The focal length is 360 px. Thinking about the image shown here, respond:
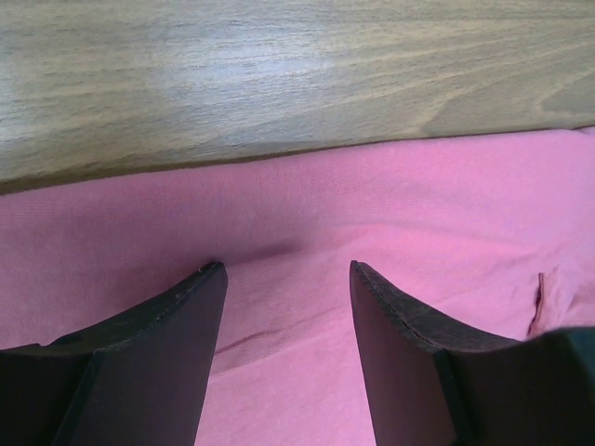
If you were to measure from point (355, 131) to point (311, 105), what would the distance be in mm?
27

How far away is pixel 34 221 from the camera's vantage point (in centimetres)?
11.3

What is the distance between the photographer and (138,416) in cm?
7.2

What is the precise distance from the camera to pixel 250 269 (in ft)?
0.544

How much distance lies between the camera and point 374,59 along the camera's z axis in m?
0.156

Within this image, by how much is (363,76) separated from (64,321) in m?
0.152

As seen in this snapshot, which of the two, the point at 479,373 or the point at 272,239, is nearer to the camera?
the point at 479,373

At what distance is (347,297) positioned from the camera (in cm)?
20.4

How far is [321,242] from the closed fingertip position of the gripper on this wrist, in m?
0.034

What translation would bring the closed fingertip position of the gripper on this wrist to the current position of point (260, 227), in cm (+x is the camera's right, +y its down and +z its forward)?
(-1.1, -1.7, 0.6)

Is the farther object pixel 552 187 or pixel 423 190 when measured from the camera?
pixel 552 187

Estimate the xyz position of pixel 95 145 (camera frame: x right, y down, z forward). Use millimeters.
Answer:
(-65, -26, 115)

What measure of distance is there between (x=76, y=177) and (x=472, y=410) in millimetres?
123

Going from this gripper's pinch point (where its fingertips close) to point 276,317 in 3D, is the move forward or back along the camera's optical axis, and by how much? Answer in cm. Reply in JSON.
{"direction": "forward", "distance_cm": 3.5}

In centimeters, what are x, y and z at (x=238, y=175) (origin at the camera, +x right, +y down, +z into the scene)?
(-2.4, -2.1, 14.2)

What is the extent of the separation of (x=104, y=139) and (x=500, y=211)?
0.239 meters

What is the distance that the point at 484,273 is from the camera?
26.8 centimetres

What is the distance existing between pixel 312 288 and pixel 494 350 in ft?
0.488

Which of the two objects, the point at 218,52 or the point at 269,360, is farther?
the point at 269,360

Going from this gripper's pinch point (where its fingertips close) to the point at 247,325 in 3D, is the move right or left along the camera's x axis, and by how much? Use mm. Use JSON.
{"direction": "left", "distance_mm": 20}

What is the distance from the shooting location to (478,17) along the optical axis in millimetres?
178

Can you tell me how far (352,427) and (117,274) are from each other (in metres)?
0.198

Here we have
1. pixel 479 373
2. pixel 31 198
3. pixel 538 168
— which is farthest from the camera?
pixel 538 168

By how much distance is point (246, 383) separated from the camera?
0.192 meters

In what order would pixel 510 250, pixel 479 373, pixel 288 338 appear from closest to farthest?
pixel 479 373, pixel 288 338, pixel 510 250

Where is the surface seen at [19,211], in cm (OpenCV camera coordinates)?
(-8.6, -0.5, 11.0)

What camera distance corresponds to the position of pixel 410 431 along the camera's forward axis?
0.075 meters
